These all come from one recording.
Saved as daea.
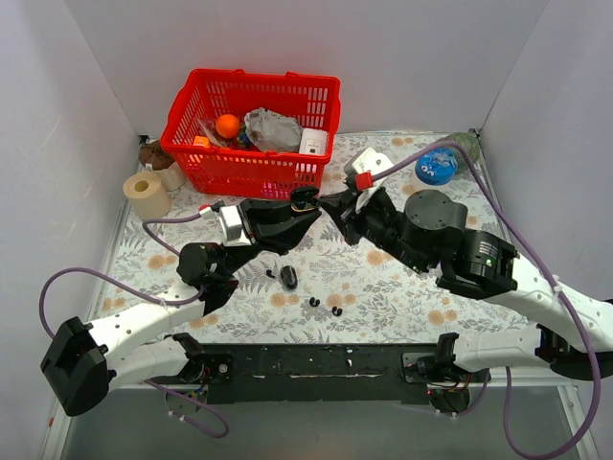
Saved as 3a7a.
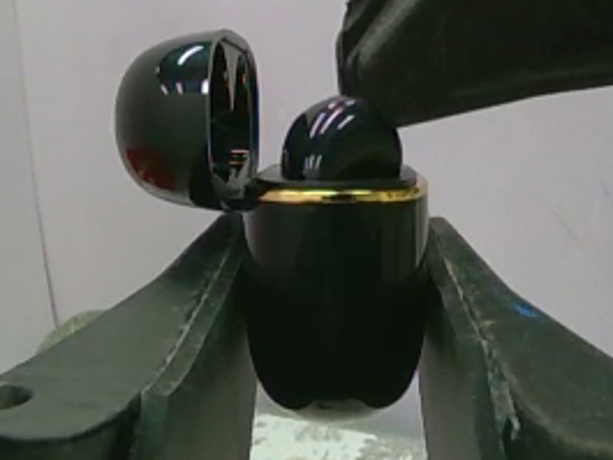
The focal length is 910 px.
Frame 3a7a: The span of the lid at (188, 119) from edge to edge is 1.8 cm.
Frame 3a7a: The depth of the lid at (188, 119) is 10.1 cm.
